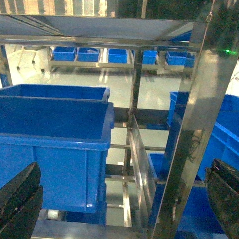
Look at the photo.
The blue crate at 29,144 is located 29.8 centimetres from the end effector's fingertips.
